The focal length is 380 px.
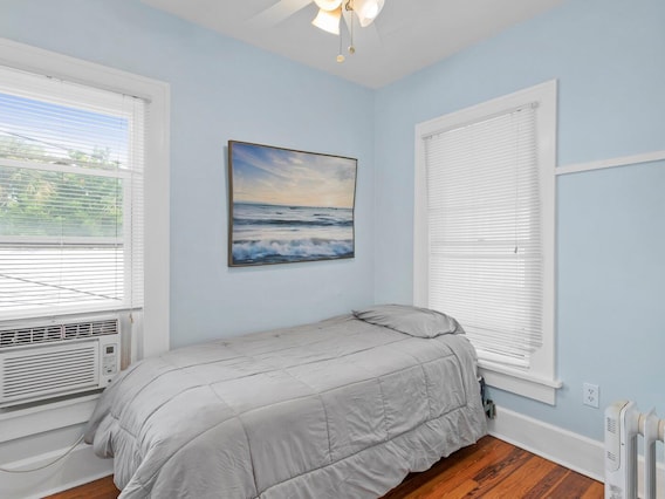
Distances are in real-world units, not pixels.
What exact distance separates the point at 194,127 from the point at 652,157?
2.54m

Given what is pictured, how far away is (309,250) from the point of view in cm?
296

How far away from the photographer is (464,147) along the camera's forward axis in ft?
8.88

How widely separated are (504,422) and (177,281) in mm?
2292

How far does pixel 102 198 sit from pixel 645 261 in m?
2.90

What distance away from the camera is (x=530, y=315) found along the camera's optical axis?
2327 mm

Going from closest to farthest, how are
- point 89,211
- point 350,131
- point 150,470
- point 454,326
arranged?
point 150,470, point 89,211, point 454,326, point 350,131

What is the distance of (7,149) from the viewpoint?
75.3 inches

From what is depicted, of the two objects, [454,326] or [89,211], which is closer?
[89,211]

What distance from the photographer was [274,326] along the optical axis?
278cm

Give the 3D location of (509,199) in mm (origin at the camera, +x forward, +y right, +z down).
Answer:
(2428, 1158, -324)

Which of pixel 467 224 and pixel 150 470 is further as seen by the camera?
pixel 467 224

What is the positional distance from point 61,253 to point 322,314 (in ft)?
5.78

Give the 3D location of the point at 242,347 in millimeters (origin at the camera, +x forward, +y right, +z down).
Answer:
(2258, -526, 577)

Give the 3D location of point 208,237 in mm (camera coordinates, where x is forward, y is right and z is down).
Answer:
(2495, -800, -80)

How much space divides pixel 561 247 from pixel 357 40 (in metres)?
1.87

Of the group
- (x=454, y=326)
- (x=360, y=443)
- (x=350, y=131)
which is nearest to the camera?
(x=360, y=443)

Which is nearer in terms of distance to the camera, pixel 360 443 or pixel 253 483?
pixel 253 483

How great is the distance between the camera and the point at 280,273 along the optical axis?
2827 millimetres

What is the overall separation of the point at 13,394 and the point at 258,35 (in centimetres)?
244

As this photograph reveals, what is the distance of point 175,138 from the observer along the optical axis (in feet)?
7.73

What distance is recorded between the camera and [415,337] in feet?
7.92

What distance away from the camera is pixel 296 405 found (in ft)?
5.14
